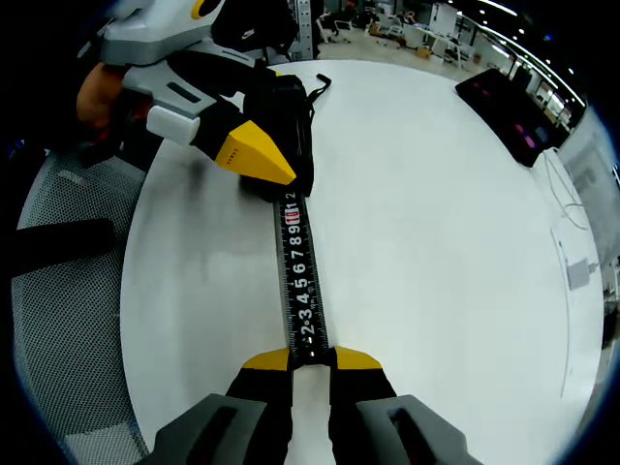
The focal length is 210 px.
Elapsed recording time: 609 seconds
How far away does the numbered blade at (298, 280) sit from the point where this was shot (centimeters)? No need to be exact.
12

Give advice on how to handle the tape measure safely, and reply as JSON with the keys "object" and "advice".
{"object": "tape measure", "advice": "Keep a firm hold on both the body and the end of the strip, let it retract slowly, and keep clear of its thin edges."}

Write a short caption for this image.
Robotic grippers stretch out a tape measure above a white table.

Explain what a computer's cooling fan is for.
A cooling fan moves air through the computer to carry heat away from its parts.

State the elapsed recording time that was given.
The elapsed recording time is 609 seconds.

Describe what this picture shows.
Yellow-tipped grippers hold a black tape measure with its numbered strip pulled out over a white table, with an office-like room in the background.

